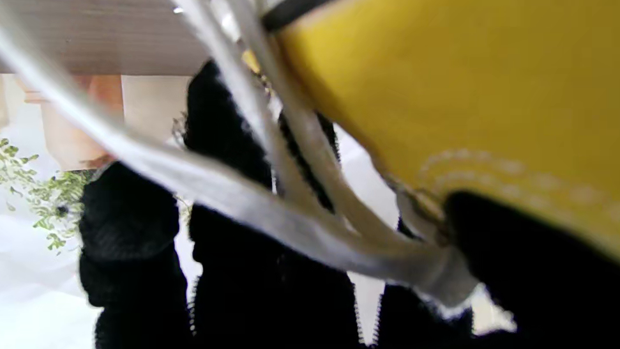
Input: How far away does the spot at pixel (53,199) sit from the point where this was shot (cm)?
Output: 36.4 centimetres
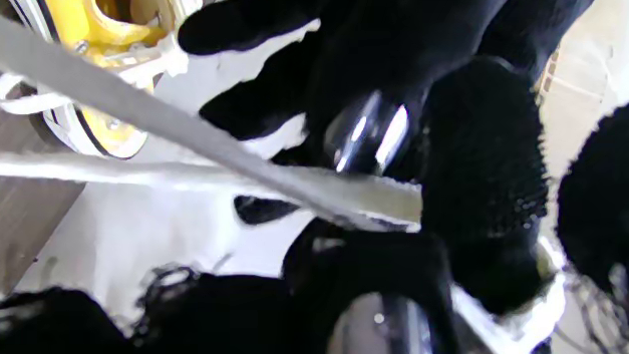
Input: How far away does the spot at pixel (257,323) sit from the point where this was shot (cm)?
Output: 6.7 centimetres
